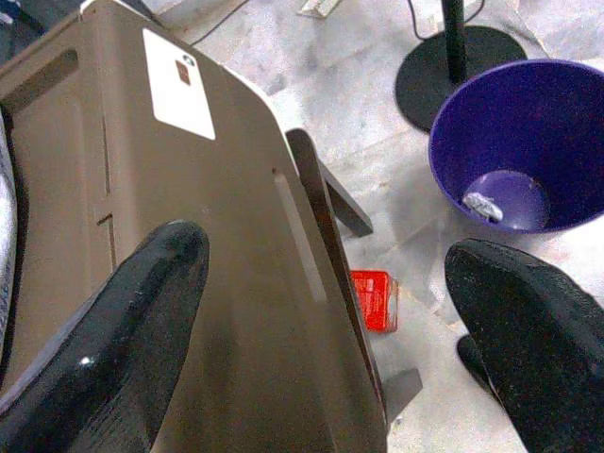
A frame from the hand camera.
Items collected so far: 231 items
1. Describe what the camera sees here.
A brown plastic piece of furniture with a white sticker fills much of the left side, and dark gripper fingers reach in from the lower edges. On the pale floor there is an open round container with a small item in it, a red box-like object and a stand with a round black base.
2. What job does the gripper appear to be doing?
It seems to be picking up small items from around the floor and putting them in the bucket.
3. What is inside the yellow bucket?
The bucket is purple; it holds a small pale object.
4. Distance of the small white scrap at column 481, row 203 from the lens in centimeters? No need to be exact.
76 cm
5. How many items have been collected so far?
So far, 231 items have been collected.
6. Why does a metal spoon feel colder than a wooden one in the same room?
Metal conducts heat away from your hand faster than wood does.
